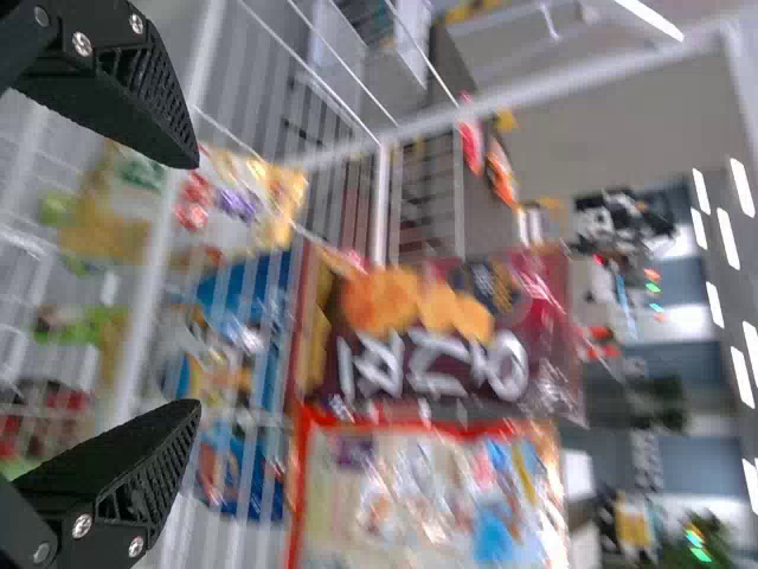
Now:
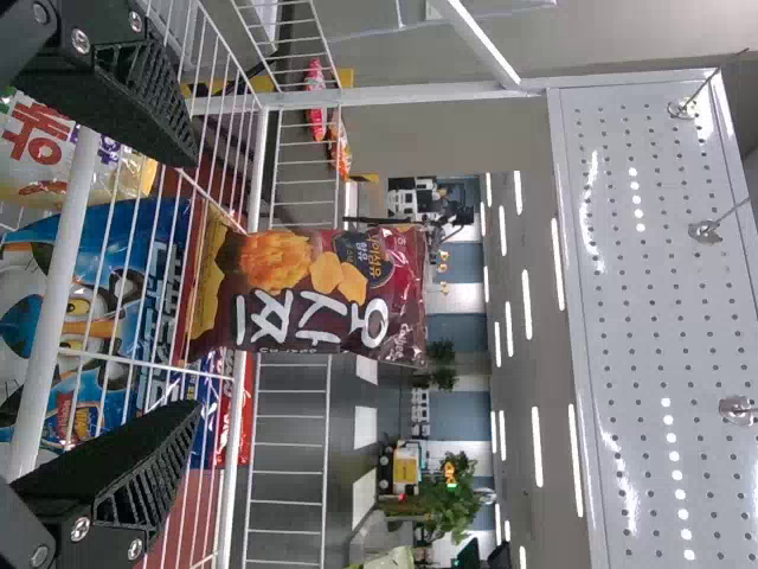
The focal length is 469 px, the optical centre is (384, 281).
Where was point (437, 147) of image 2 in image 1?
[619, 155]
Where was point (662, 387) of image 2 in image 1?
out of view
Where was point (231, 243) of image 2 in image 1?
[336, 288]
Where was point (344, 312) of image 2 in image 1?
[465, 355]
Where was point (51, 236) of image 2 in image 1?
[199, 298]
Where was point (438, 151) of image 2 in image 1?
[622, 159]
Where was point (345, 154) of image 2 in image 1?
[509, 181]
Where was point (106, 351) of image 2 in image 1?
[239, 403]
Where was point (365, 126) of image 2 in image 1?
[531, 149]
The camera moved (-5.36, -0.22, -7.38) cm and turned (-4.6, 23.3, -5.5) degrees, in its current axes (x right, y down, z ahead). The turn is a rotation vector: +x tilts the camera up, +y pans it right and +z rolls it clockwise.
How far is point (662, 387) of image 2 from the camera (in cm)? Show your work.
In image 1: out of view, so can't triangulate
Depth by eye ≈ 44.4 cm
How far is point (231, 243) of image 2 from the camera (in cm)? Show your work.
In image 1: (336, 288)
Lens distortion: small
Corrected for the turn = (336, 288) rotated by (4.6, -23.3, 5.5) degrees = (124, 233)
Disparity in x = 124 - 231 = -107 px
Pixels from centre = 124 - 384 = -260 px
Depth = (focal length · move right - pixels from centre · move ahead) / disparity = (469 · (-5.36) - (-260) · (-7.38)) / (-107) = (-2513.84 - 1918.8) / (-107) = -4432.64 / (-107) = 41.4 cm
